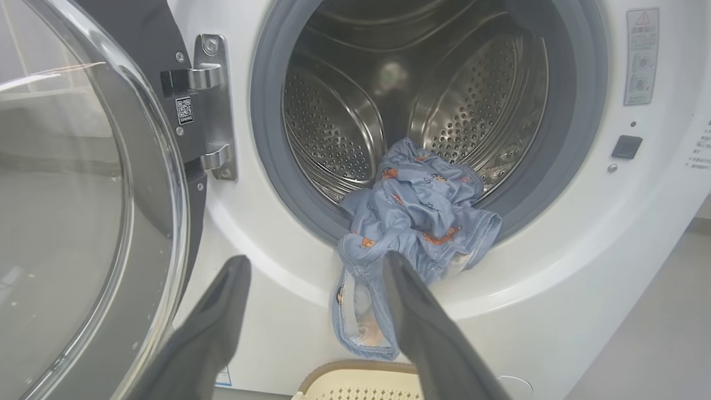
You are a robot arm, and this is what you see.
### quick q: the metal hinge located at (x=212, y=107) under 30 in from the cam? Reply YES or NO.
YES.

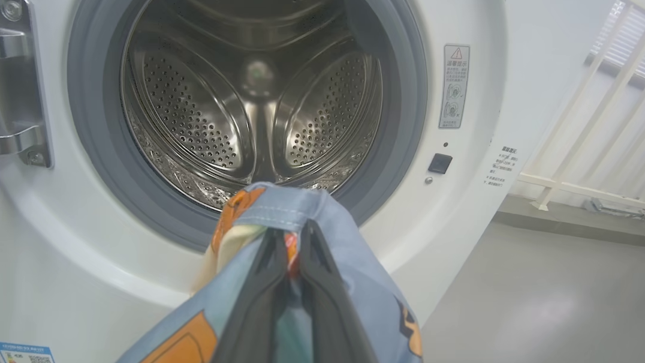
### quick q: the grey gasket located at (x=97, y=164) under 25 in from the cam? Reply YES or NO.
YES.

